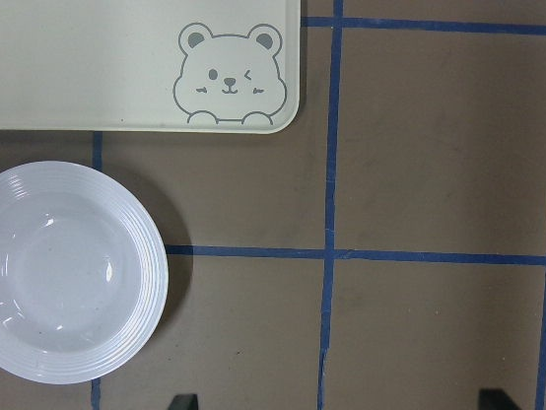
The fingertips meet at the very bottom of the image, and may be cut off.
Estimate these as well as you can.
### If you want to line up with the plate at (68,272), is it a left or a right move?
Left

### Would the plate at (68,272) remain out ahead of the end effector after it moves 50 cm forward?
Nope

